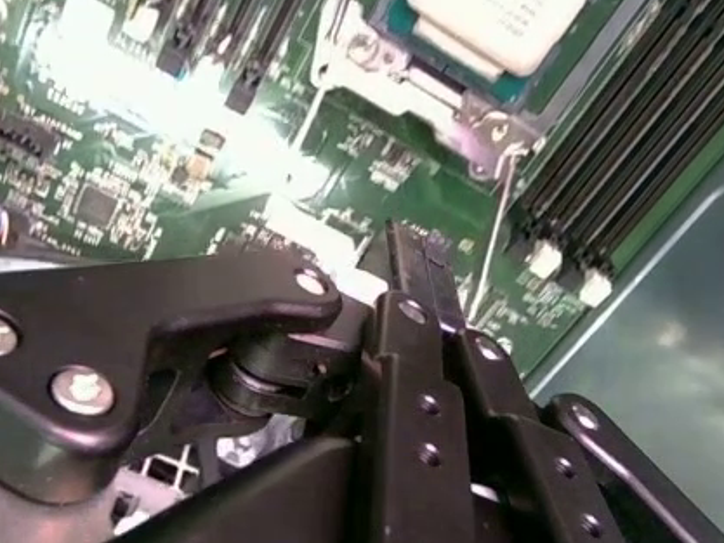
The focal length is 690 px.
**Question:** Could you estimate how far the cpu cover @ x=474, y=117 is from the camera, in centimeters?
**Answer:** 20.6

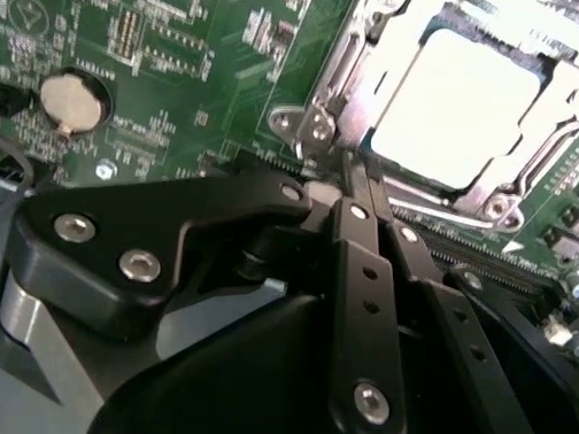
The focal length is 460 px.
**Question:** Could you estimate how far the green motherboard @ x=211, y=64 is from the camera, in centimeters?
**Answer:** 14.6

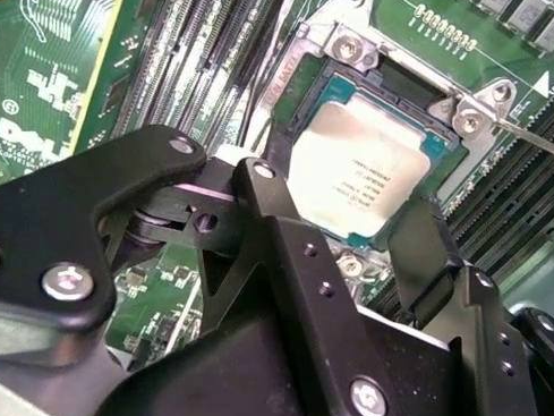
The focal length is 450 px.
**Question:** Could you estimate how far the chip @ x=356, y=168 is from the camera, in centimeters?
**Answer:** 14.9

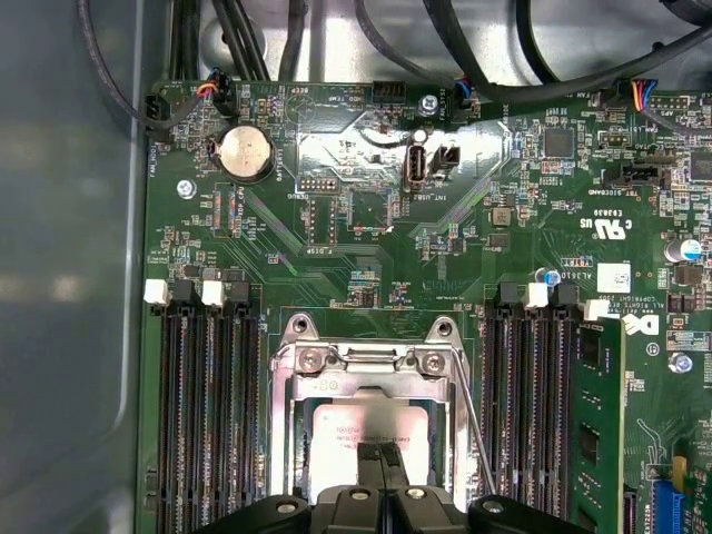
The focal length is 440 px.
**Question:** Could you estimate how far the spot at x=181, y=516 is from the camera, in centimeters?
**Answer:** 16.8

